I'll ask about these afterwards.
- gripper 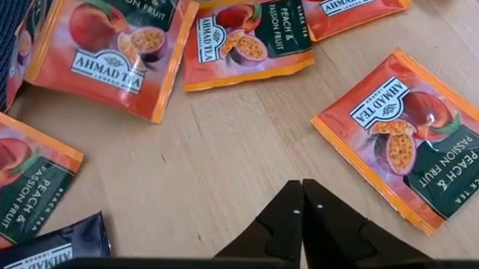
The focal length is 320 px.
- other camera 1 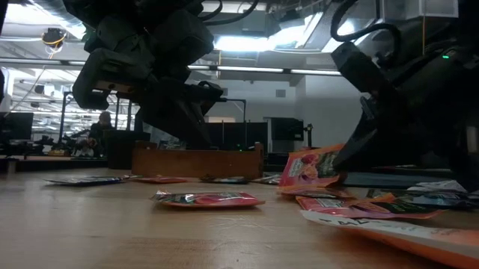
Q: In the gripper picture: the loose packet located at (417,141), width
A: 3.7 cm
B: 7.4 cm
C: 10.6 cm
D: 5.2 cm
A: B
